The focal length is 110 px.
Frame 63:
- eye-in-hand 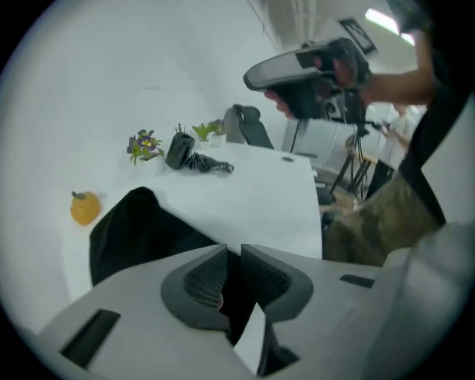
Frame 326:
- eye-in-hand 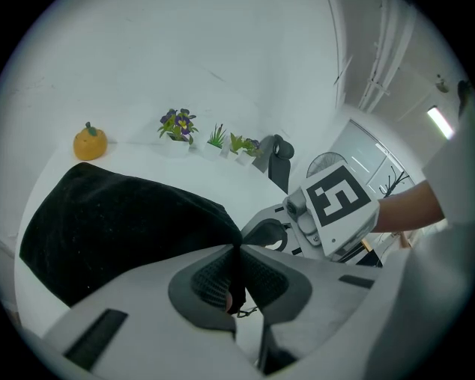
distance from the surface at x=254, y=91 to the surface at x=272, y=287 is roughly 67.4 cm
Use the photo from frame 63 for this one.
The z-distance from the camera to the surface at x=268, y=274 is 7.2 cm.
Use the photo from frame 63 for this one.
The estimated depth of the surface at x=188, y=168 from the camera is 40.0 cm.
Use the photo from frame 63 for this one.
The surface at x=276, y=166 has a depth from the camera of 43.7 cm.
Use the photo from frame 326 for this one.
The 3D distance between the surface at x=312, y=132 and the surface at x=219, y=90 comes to 158.0 cm.
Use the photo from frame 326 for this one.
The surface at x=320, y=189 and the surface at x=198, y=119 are 47.5 cm apart.
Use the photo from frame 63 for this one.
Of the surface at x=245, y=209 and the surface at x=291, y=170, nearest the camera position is the surface at x=245, y=209.
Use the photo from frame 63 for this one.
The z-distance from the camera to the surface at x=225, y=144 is 67.0 cm.
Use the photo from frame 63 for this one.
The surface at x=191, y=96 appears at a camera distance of 44.0 cm.
